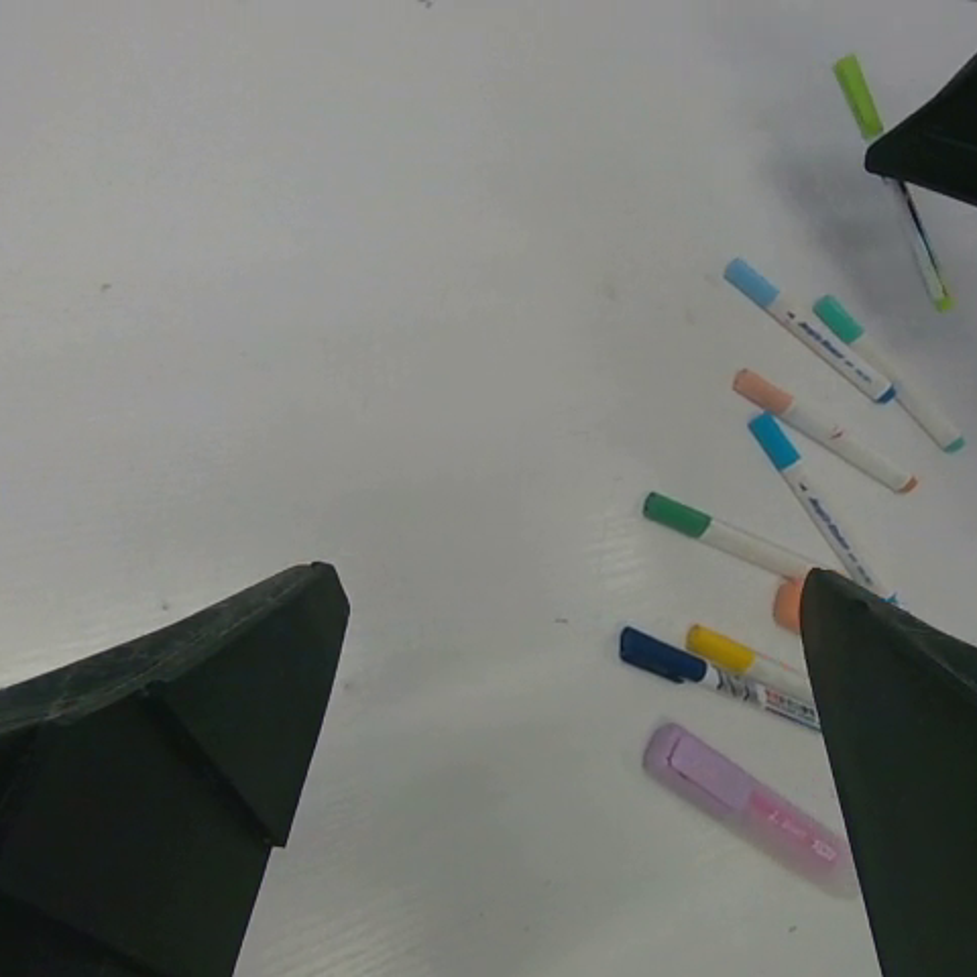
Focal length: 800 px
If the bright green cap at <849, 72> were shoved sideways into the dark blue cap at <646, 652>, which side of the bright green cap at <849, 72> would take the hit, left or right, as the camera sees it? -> left
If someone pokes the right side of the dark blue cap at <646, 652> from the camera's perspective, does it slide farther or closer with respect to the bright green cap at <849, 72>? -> farther
